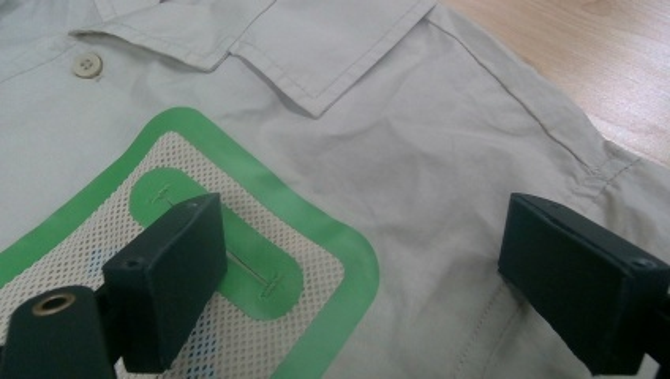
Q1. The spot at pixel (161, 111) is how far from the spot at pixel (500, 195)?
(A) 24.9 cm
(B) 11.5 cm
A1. (B) 11.5 cm

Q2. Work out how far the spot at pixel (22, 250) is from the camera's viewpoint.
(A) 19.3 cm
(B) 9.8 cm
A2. (B) 9.8 cm

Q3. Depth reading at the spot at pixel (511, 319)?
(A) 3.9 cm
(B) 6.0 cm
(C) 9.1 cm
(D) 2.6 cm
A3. (C) 9.1 cm

